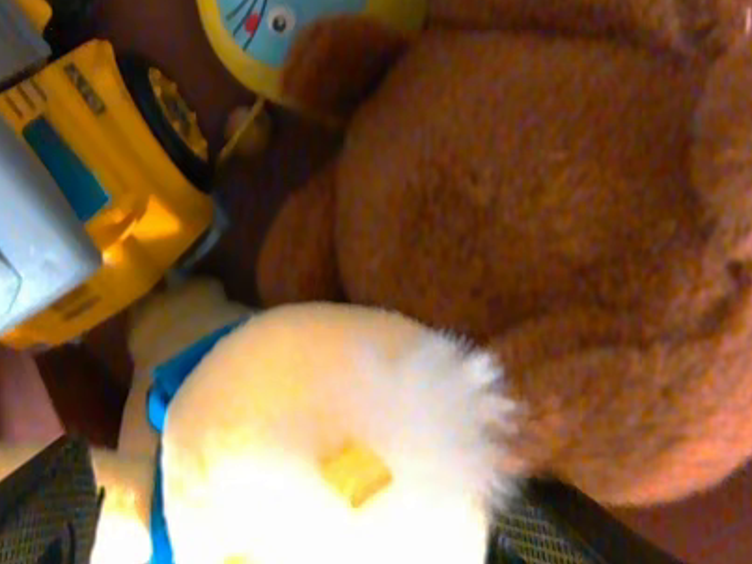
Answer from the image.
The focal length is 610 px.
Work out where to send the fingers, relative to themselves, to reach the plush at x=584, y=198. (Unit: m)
0.038 meters to the right, then 0.044 meters up, then 0.000 meters back
